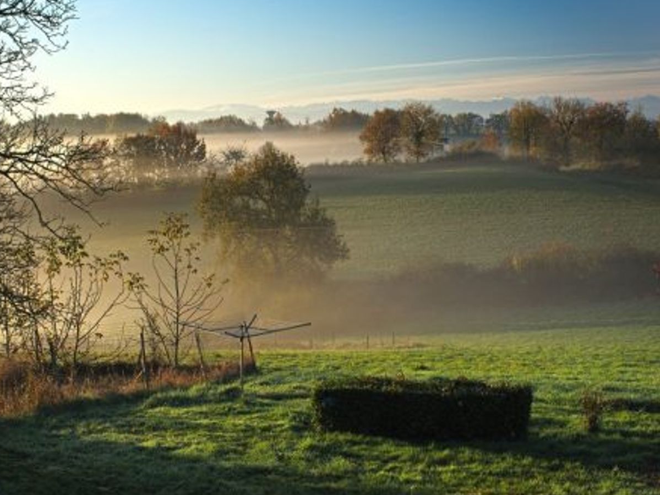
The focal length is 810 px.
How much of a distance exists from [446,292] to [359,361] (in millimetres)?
28127

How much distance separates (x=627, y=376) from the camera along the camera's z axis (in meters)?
25.3

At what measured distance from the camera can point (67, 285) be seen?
2563 inches

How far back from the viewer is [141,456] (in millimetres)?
15117

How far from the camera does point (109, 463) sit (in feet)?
47.4

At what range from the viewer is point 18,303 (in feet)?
49.7

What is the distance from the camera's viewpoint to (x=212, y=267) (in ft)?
207

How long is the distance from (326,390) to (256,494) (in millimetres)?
4864

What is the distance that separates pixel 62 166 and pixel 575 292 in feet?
143

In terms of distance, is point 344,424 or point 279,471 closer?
point 279,471

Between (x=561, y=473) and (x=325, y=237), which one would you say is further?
(x=325, y=237)

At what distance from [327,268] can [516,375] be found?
35.4 meters

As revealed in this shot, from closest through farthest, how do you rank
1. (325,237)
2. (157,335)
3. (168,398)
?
(168,398) < (157,335) < (325,237)

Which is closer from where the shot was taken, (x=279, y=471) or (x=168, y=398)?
(x=279, y=471)

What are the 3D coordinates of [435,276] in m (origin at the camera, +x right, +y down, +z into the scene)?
(7.40, 2.04, 57.15)

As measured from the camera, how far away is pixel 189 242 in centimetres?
6378

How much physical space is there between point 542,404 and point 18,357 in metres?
16.3

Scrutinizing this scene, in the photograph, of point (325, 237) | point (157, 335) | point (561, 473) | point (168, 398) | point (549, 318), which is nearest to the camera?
point (561, 473)

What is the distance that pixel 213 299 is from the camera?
61331mm

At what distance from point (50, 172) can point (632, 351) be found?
25.0 metres

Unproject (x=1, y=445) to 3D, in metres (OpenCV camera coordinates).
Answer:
(-6.34, 3.82, 15.96)

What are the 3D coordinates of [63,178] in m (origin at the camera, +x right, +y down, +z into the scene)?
(-5.15, -1.33, 15.75)

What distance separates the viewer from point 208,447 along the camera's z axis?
51.5 ft
